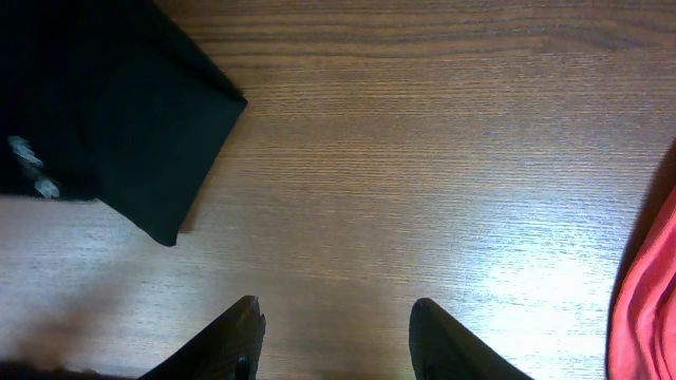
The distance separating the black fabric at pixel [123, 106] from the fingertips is 27.6 centimeters.
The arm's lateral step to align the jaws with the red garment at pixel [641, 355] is 24.2 centimeters right.
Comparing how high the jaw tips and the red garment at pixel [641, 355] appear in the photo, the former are higher.
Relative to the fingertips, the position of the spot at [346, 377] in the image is lower.
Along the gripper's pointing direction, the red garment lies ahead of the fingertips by 12.1 centimeters.
